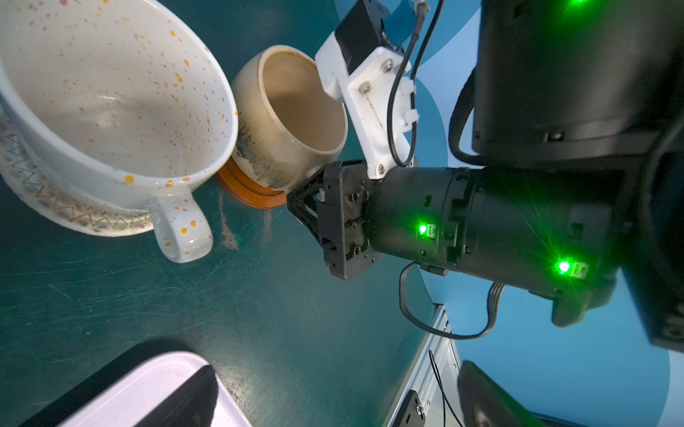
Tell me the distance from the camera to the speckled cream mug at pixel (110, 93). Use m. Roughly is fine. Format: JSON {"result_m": 0.17}
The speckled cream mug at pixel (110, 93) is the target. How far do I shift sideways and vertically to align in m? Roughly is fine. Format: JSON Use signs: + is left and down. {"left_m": 0.15, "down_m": -0.10}
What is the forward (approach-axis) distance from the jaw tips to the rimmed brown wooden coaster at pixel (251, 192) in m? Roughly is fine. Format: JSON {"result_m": 0.17}
